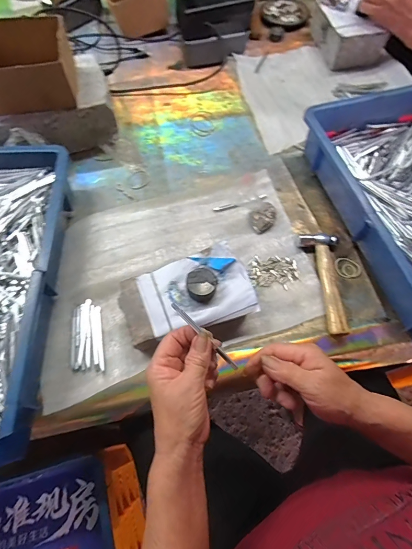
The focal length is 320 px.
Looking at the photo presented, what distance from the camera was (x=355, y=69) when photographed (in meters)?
0.675

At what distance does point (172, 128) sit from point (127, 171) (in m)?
0.126

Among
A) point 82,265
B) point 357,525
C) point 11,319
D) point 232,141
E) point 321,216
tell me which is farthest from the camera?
point 232,141

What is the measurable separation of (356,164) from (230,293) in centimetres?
32.8

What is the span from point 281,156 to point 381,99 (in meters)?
0.172

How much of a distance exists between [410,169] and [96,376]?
1.828 ft

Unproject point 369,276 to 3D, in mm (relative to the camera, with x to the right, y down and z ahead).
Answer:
(240, 3, 466)

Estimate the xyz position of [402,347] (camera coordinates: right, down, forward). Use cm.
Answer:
(27.2, 10.2, 43.8)

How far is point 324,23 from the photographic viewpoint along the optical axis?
2.162ft

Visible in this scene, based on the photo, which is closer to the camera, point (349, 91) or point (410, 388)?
point (349, 91)

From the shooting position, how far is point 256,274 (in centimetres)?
46.4

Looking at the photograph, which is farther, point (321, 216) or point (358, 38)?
point (358, 38)

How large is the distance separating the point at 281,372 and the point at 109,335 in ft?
0.767

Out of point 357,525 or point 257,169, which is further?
point 257,169

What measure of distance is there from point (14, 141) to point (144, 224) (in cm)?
23.2

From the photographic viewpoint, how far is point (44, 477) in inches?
21.49

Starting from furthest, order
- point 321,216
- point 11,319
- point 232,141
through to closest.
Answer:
point 232,141 → point 321,216 → point 11,319

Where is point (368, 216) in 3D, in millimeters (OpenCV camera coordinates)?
(216, -77, 427)

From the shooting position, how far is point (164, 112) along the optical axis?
1.989 feet

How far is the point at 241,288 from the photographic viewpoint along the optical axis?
407 mm

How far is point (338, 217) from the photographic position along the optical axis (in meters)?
0.511

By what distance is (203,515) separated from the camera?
0.879 feet

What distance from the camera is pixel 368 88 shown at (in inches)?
24.50
